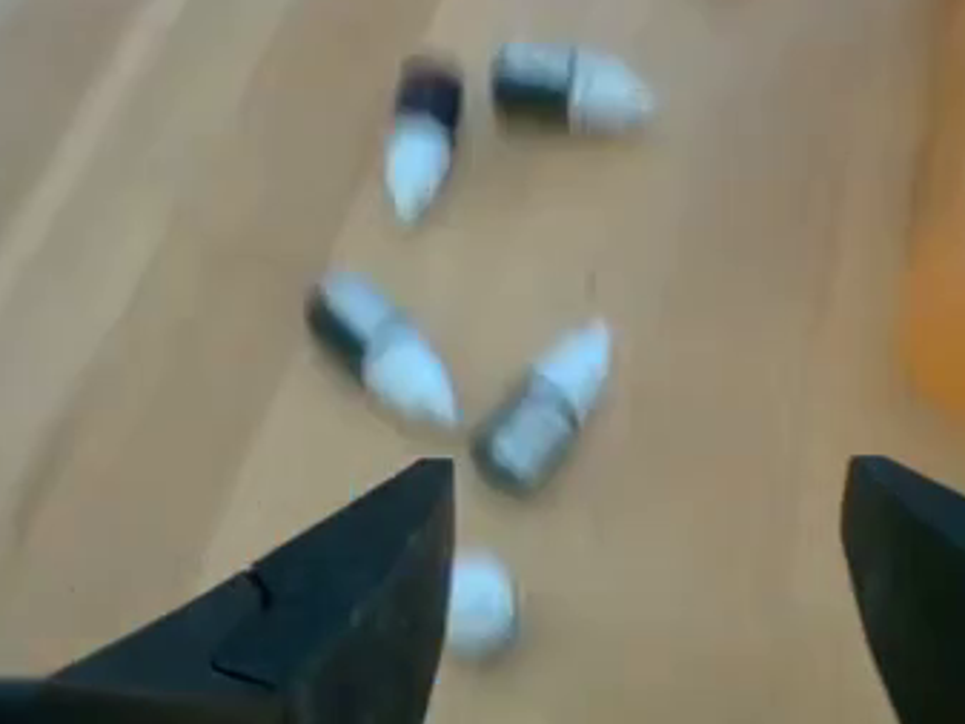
Is the tiny white-capped bottle @ 365,330 within a radius of 9 cm around the gripper fingertips? Answer: nope
